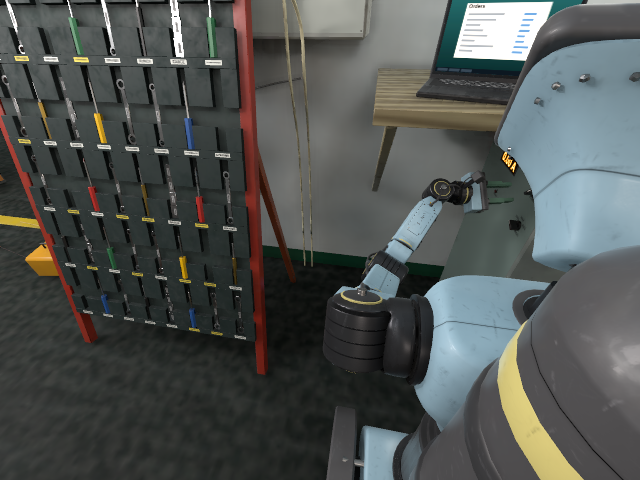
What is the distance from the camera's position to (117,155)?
0.949m

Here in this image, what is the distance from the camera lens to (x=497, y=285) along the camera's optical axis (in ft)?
1.260

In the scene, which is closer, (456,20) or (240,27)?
(240,27)

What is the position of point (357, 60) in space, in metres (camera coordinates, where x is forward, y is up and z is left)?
(1.144, 0.737, -0.154)

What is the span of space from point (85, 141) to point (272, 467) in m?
1.337

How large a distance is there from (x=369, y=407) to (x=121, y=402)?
1.075 meters

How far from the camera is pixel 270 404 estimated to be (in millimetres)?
1203

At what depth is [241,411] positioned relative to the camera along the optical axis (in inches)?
46.54

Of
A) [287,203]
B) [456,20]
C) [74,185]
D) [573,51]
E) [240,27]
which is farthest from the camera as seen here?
[287,203]

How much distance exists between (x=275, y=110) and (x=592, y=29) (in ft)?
4.204

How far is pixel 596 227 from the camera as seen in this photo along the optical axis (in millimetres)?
255

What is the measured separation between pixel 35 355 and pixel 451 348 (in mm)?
1938

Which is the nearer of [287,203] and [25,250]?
[287,203]

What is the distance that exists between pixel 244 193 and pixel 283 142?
1.916 ft

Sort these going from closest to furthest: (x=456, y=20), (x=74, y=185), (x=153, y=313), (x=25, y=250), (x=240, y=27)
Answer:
1. (x=240, y=27)
2. (x=456, y=20)
3. (x=74, y=185)
4. (x=153, y=313)
5. (x=25, y=250)

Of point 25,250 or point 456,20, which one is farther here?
point 25,250

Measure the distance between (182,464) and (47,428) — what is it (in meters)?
0.607

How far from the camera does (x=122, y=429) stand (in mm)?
1131

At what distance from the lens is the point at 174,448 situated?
1081 mm

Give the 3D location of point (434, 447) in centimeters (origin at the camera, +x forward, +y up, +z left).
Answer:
(31.0, -23.1, -12.7)

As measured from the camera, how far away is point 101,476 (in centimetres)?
101.6

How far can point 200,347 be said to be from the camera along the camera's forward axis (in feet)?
4.630

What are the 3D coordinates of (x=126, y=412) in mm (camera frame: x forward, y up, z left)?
(1180, -731, 820)
